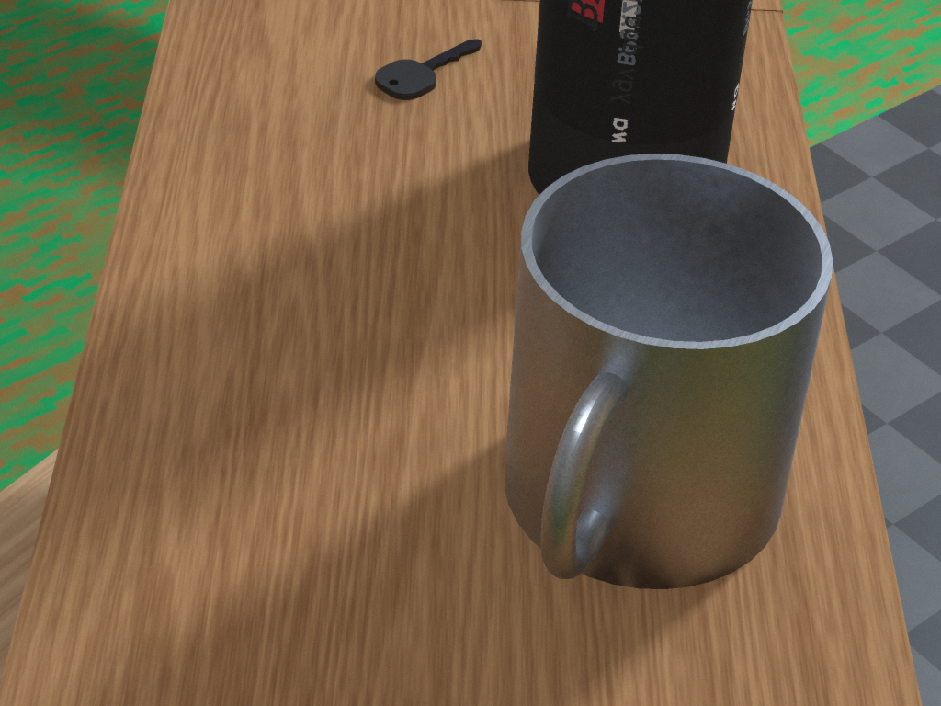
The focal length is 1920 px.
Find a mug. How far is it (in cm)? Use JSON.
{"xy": [655, 399], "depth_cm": 53.3}
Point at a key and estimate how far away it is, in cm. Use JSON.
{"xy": [417, 74], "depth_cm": 78.4}
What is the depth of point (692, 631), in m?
0.573
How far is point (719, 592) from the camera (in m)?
0.585
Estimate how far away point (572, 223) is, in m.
0.588
